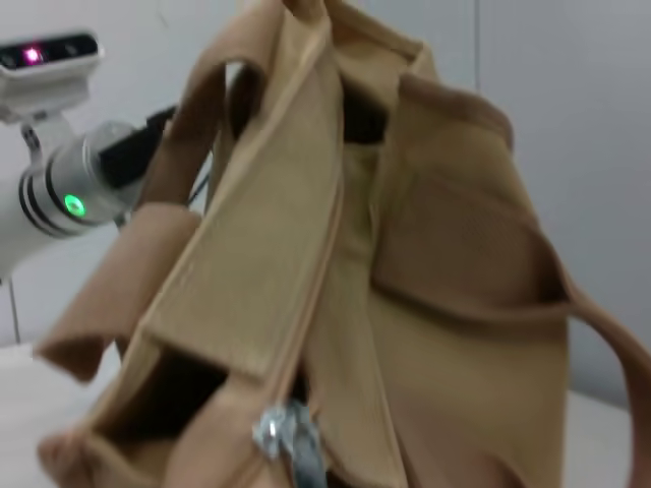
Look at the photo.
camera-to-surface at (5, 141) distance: 0.785 m
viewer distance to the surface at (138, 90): 0.878 m
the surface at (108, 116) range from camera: 0.859 m
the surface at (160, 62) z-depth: 0.889 m
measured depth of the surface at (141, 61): 0.875 m
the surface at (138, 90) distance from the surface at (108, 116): 0.057 m
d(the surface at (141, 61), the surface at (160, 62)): 0.026 m
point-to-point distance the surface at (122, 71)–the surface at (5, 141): 0.181 m
